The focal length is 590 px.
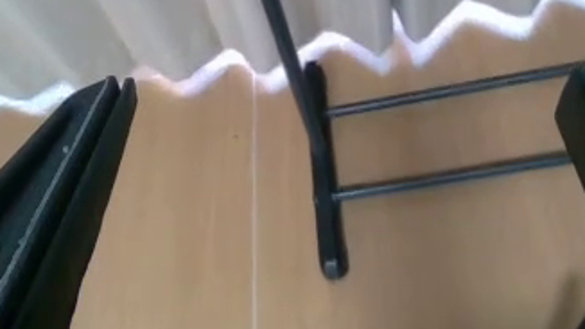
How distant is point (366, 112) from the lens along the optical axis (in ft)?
3.348

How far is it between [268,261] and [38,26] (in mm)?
576

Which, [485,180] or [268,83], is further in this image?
[268,83]

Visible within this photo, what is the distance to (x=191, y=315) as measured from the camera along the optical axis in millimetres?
910

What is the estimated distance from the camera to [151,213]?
3.364 feet

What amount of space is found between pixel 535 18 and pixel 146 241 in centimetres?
77.9

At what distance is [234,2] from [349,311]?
0.541 metres

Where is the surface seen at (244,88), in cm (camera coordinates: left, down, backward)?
(9.0, -14.5, -112.2)

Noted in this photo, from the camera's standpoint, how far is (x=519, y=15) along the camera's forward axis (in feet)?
3.348

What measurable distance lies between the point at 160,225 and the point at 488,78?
1.986 ft

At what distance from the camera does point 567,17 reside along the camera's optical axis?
1.022 metres

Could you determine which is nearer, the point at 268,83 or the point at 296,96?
the point at 296,96

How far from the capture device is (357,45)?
108.3 centimetres

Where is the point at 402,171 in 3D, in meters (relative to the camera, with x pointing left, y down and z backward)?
(-0.176, 0.010, -0.944)

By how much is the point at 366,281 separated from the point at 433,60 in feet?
1.410

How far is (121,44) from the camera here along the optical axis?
3.691 feet

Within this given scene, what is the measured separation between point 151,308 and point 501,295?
1.691ft

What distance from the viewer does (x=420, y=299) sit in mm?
833

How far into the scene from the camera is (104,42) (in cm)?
111.0

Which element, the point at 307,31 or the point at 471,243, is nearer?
the point at 471,243

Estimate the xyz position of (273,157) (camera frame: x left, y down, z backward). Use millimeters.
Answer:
(32, -14, -1023)
